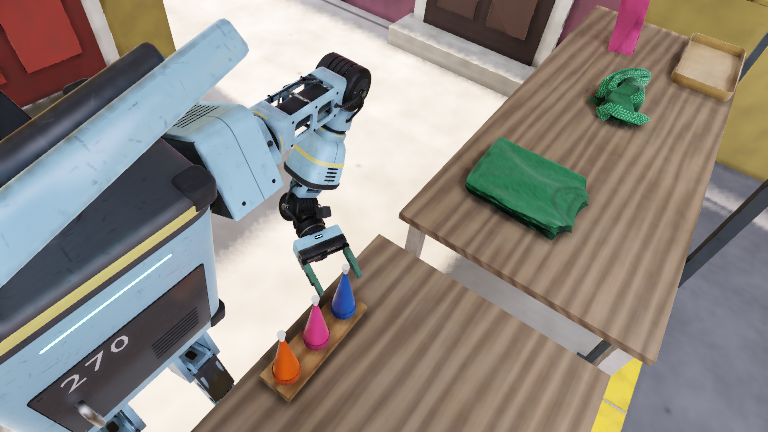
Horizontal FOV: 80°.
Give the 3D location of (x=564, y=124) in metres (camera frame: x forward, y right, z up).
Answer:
(1.680, 0.664, 0.337)

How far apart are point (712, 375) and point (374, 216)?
5.434 ft

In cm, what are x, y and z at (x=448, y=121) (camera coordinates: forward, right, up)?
(294.7, 41.6, 61.0)

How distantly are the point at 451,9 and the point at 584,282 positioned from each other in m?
2.665

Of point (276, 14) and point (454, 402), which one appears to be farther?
point (276, 14)

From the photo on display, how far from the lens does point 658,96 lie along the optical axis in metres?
1.873

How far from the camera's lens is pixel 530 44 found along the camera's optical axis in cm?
313.0

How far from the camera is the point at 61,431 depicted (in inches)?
26.26

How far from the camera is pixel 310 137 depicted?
988mm

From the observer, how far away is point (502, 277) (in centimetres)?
122.5

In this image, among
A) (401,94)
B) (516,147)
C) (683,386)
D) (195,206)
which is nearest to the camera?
(195,206)

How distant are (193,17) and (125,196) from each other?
3500mm

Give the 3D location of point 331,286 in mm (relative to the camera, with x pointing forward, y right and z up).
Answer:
(1134, -130, -175)

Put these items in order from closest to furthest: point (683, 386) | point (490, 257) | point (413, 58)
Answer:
point (490, 257) → point (683, 386) → point (413, 58)

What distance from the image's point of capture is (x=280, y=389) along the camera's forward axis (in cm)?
93.6

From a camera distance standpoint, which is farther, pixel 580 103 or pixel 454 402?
pixel 580 103

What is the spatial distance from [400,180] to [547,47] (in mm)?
1486

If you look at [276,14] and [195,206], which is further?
[276,14]

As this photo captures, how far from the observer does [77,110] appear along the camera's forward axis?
0.341 meters

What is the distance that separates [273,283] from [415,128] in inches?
54.02

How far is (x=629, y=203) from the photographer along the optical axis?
1.437 meters

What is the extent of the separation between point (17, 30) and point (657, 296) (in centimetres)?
292.9

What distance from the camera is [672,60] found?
2090 millimetres
